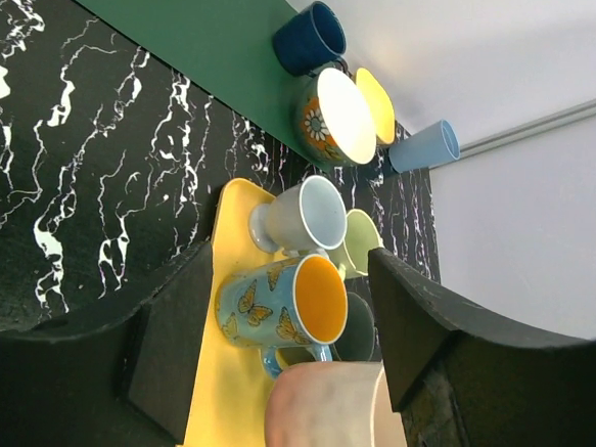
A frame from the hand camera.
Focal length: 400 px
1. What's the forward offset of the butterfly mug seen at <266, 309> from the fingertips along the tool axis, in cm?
8.2 cm.
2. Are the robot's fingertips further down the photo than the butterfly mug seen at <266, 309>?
No.
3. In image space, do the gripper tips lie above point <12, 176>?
No.
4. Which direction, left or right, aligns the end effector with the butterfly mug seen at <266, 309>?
Left.
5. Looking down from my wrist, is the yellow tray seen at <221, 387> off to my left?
Yes.
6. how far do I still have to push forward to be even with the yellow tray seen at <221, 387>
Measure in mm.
38 mm.
